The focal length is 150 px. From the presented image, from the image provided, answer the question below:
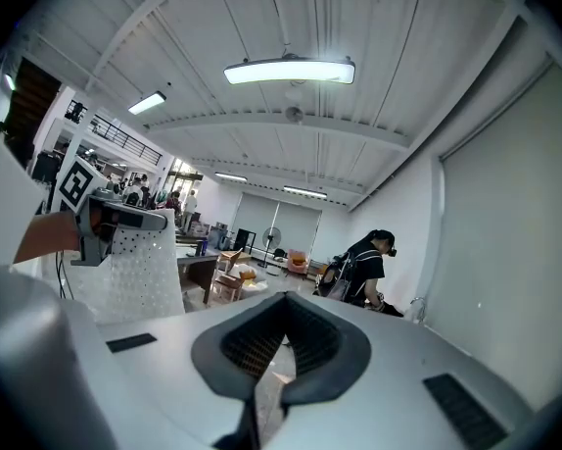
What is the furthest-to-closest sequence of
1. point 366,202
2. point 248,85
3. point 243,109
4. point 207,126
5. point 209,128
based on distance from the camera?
1. point 366,202
2. point 209,128
3. point 207,126
4. point 243,109
5. point 248,85

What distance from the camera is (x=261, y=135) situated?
2.43 m

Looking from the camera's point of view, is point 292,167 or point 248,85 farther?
point 292,167

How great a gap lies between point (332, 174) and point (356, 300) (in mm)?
2795

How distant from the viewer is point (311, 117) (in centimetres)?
168.3

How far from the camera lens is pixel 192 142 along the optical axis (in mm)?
3196

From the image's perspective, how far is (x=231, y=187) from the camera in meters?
5.17

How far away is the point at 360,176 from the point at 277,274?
3.47m

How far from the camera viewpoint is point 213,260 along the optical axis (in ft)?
6.17

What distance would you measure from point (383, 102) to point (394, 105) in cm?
12.8

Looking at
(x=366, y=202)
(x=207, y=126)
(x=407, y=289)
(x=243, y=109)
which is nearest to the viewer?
(x=407, y=289)

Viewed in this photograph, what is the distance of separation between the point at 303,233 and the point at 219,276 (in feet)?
10.35

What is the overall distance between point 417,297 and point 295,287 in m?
3.00

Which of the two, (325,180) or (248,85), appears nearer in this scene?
(248,85)

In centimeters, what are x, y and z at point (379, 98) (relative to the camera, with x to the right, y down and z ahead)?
(104.0, -135.8, 109.4)

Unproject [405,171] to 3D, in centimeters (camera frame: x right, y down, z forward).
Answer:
(186.4, -80.3, 172.2)

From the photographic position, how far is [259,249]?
4954 mm

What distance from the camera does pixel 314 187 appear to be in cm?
379.3

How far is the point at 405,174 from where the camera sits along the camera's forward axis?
1.72 m

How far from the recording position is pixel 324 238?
4.64 metres

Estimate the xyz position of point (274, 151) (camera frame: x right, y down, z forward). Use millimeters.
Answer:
(-143, -1516, 2864)

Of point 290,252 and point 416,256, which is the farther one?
point 290,252

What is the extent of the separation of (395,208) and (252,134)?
9.031ft
